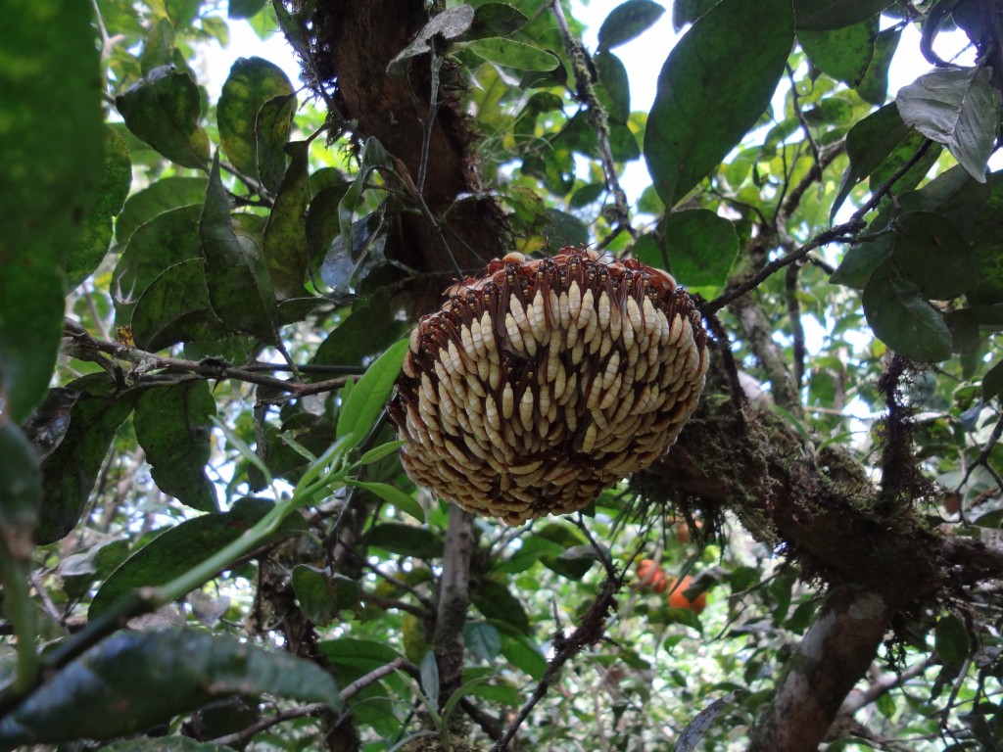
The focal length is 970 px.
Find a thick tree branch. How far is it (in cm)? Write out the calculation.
Pixel: (454, 600)
Opposite edges: (445, 701), (460, 508)
Size in pixels = sqrt((460 - 445)^2 + (701 - 508)^2) = 194 px
Physical size ≈ 12.6 cm
Depth = focal length * physical size / size in pixels = 970 * 12.6 / 194 = 63.0 cm
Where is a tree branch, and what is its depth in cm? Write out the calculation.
Pixel: (183, 366)
Opposite edges: (64, 340), (342, 386)
Size in pixels = sqrt((342 - 64)^2 + (386 - 340)^2) = 282 px
Physical size ≈ 11.6 cm
Depth = focal length * physical size / size in pixels = 970 * 11.6 / 282 = 39.9 cm
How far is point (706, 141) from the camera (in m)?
0.457
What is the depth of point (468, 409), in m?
0.384
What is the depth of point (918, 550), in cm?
52.7
